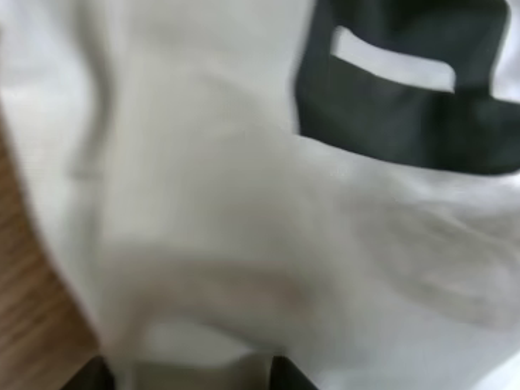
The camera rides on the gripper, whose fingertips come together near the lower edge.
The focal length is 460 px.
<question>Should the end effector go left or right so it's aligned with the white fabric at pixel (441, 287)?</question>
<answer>Going by the photo, right.</answer>
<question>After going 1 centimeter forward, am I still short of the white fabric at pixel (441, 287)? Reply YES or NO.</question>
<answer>YES.</answer>
